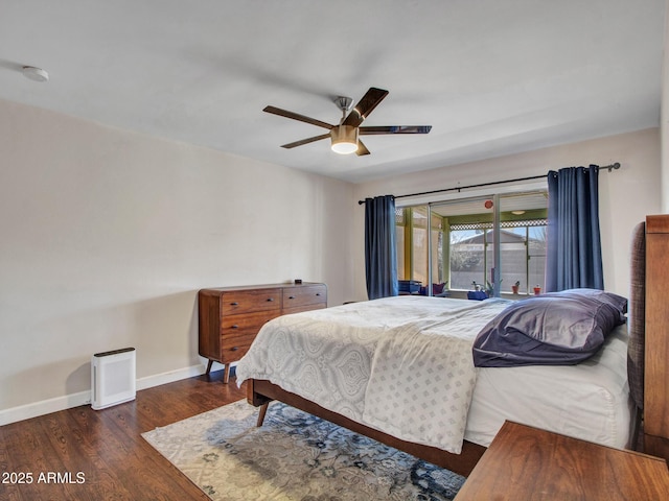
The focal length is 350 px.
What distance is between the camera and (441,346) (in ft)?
5.55

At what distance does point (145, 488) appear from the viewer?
1.84 m

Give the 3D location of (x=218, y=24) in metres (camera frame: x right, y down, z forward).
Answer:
(-0.60, -1.17, 1.82)

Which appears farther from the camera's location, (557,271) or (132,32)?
(557,271)

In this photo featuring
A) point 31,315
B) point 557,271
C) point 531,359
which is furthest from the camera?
point 557,271

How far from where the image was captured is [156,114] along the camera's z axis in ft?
9.64

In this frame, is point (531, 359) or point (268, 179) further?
point (268, 179)

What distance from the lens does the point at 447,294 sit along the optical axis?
5.16 m

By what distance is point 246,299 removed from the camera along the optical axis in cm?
363

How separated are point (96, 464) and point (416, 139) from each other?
11.8 feet

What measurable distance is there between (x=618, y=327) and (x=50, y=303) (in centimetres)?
399

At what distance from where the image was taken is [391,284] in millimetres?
4980

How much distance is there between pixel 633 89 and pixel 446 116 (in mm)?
1284

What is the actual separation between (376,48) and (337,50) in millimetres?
229

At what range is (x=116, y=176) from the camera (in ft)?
10.5

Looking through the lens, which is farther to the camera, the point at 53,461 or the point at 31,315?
the point at 31,315

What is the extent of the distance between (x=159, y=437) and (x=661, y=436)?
2614mm

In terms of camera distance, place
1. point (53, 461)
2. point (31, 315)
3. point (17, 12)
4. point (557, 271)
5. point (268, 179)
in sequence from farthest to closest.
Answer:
1. point (268, 179)
2. point (557, 271)
3. point (31, 315)
4. point (53, 461)
5. point (17, 12)

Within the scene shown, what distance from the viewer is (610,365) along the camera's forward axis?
1.40 m

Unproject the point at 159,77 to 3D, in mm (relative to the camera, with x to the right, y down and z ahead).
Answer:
(-1172, -1158, 2354)

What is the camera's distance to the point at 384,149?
392cm

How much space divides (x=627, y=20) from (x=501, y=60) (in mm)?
595

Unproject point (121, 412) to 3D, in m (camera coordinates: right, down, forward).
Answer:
(-1.69, 1.29, 2.79)
